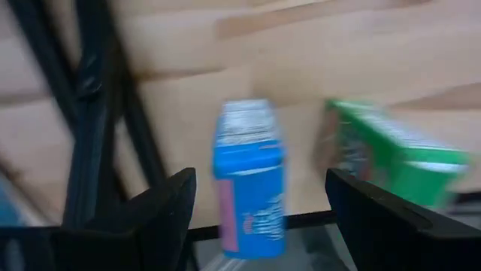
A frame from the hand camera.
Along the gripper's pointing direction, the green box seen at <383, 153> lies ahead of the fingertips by 4.2 centimetres.
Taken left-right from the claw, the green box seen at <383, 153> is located 7.8 centimetres to the right.
